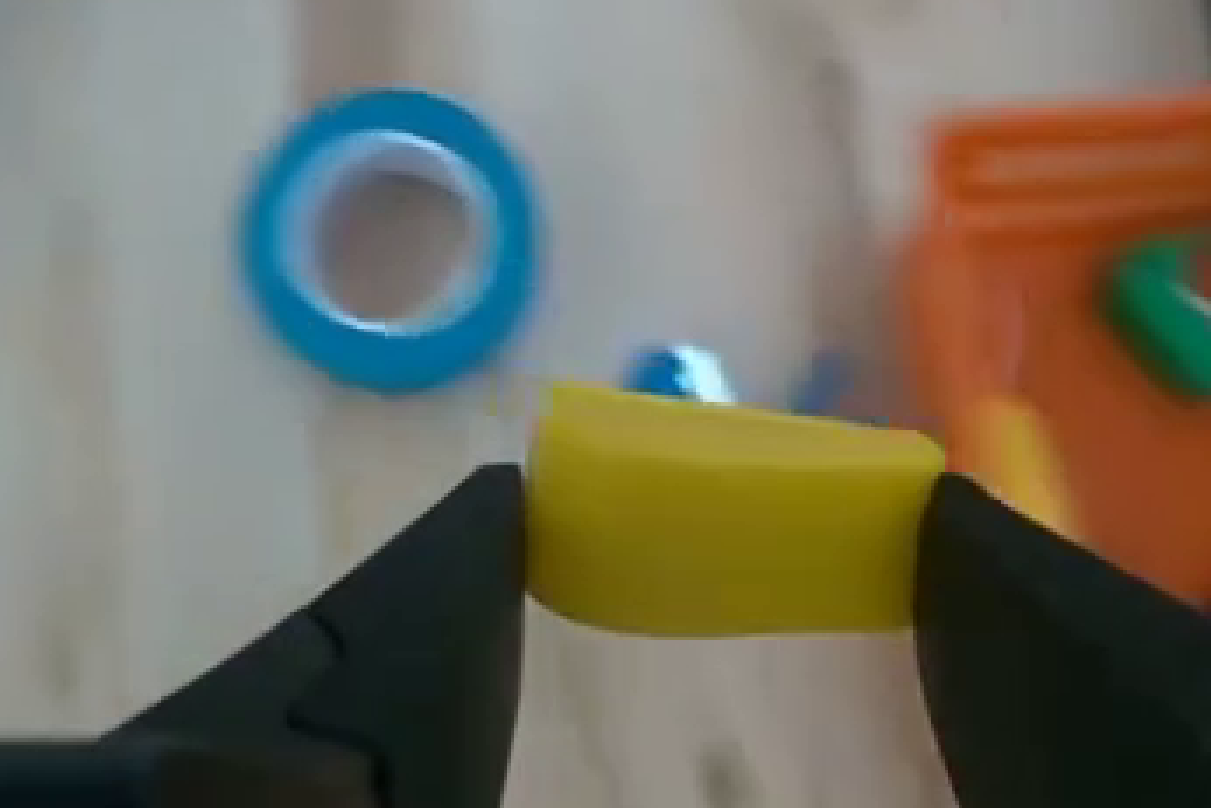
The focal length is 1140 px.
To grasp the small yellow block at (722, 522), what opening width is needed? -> 0.8 in
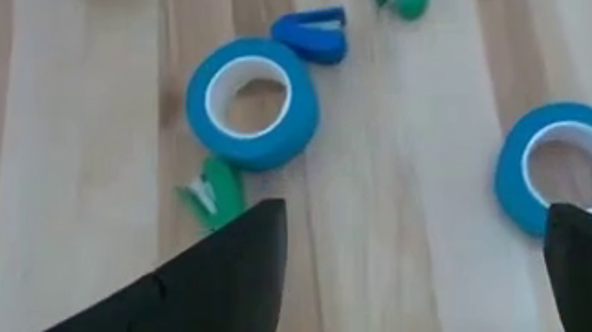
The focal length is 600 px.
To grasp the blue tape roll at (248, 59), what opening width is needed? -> 2.6 in
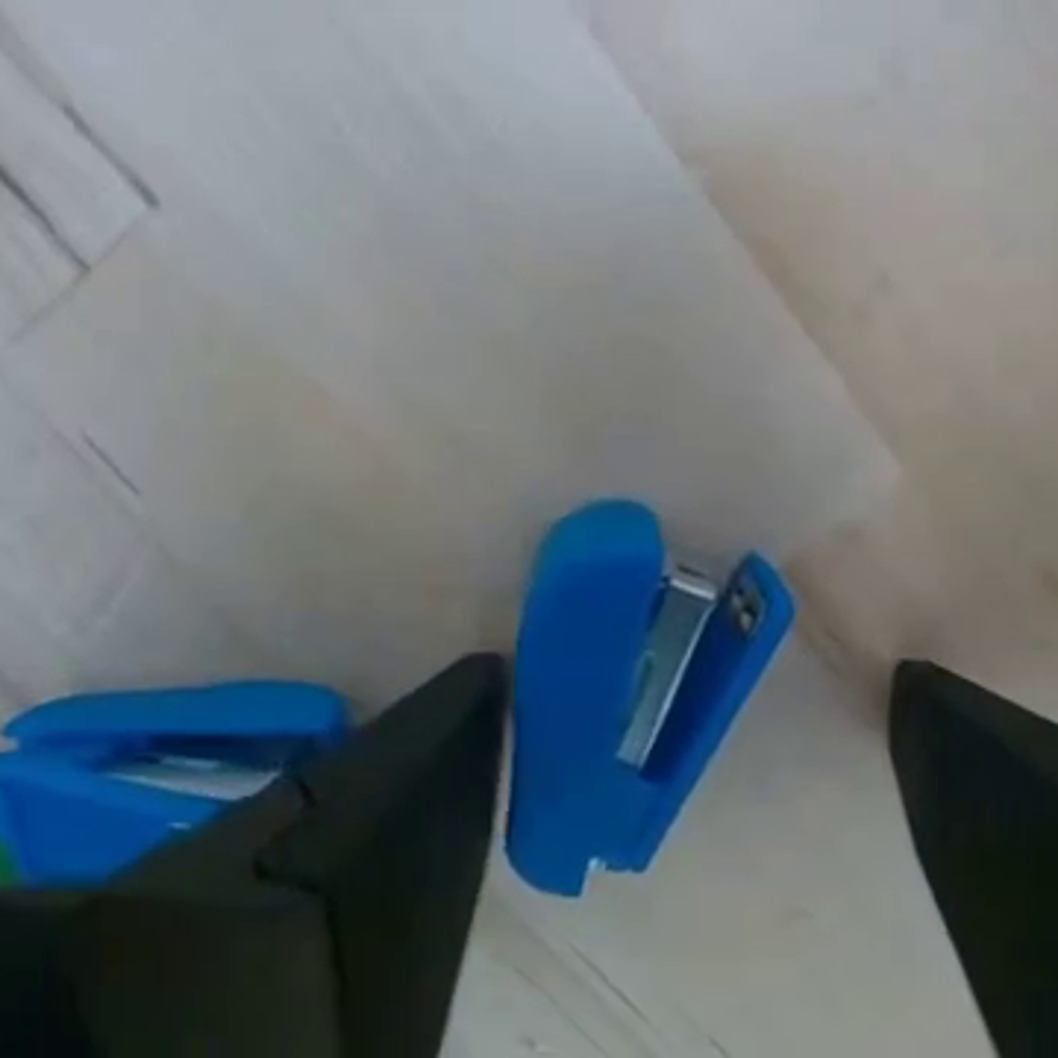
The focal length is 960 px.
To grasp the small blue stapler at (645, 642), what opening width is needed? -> 0.9 in
